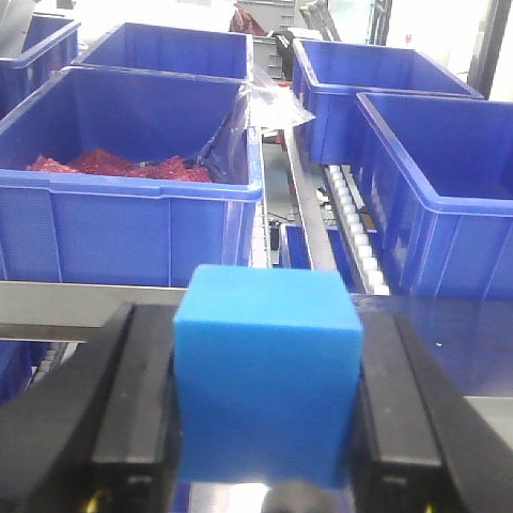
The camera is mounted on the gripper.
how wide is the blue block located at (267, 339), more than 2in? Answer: no
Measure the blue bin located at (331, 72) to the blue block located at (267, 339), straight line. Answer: Best guess: 1.394m.
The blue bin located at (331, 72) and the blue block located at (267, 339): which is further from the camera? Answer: Farther: the blue bin
